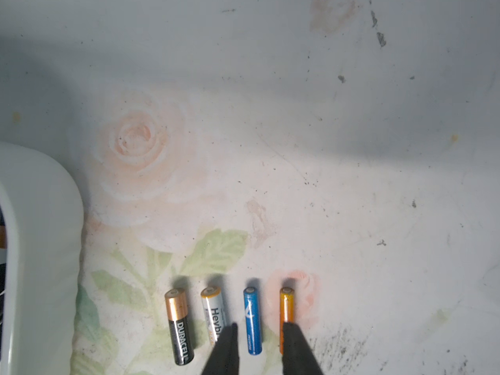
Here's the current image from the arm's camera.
> For this frame, decide whether the end effector is aligned with the yellow battery at (285, 292) to within 4.2 cm. Yes or no?
no
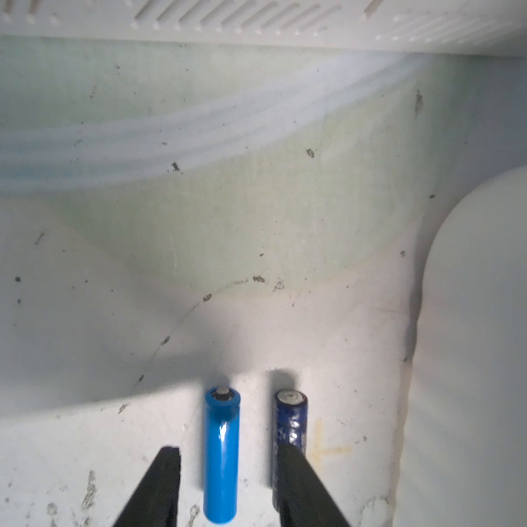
> For this frame, decide whether the end effector is aligned with the dark blue battery at (288, 401) to within 5 cm. Yes or no?
yes
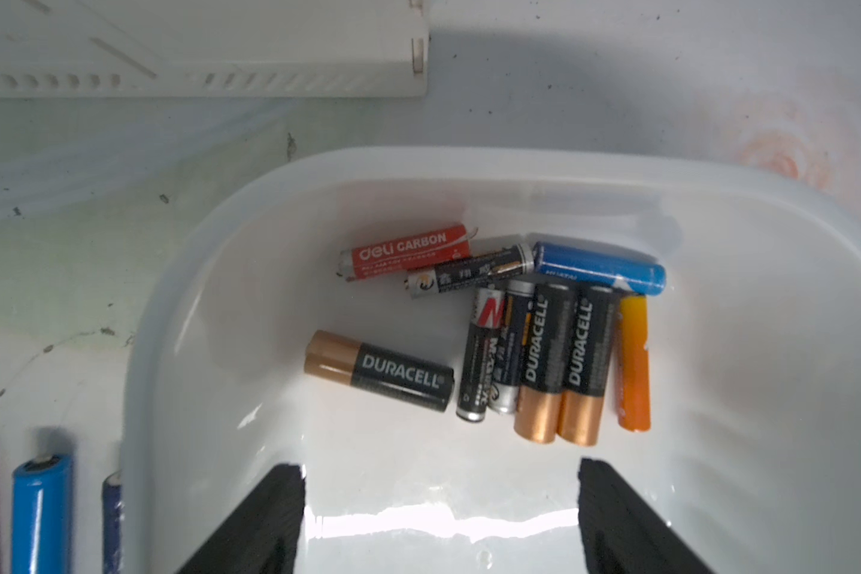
> For this frame, decide whether the end effector is aligned with the red battery at (429, 248) to within 1 cm. Yes or no?
no
